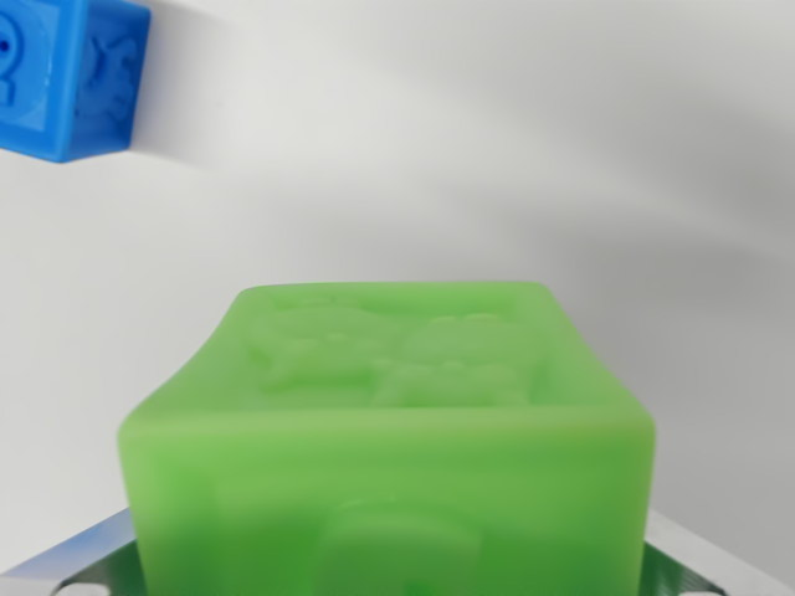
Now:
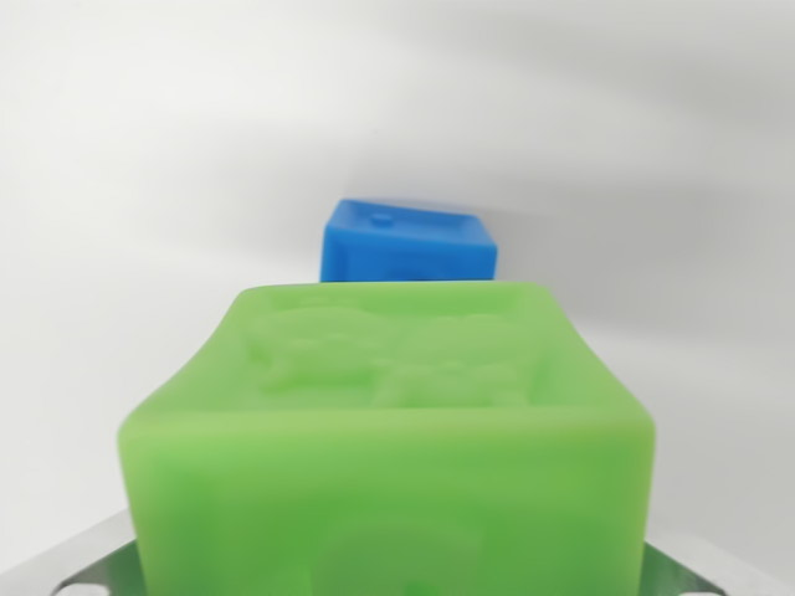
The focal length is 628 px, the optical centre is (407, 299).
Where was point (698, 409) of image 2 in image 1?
[373, 260]
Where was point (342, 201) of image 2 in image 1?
out of view
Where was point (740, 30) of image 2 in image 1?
out of view
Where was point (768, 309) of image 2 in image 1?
[443, 161]
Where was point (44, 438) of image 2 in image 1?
out of view
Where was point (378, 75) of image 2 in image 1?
out of view
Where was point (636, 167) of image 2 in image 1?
out of view
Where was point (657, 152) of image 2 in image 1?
out of view
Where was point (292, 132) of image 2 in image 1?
out of view
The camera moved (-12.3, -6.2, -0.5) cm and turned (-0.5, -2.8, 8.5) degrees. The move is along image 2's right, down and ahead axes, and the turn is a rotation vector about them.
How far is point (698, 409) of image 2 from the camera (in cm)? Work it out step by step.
Match in image 1: (373, 260)
Lens distortion: small
With the camera's turn undone = (373, 260) rotated by (0.5, 2.8, -8.5) degrees = (398, 258)
Parallax in x = 398 - 698 = -300 px
Pixels from centre = 398 - 407 = -9 px
Depth = (focal length * move right - pixels from centre * move ahead) / parallax = (628 * (-12.3) - (-9) * (-0.5)) / (-300) = (-7724.4 - 4.5) / (-300) = -7728.9 / (-300) = 25.8 cm
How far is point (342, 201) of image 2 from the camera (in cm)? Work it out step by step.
Match in image 1: out of view, so can't triangulate
Depth by eye: about 23.5 cm
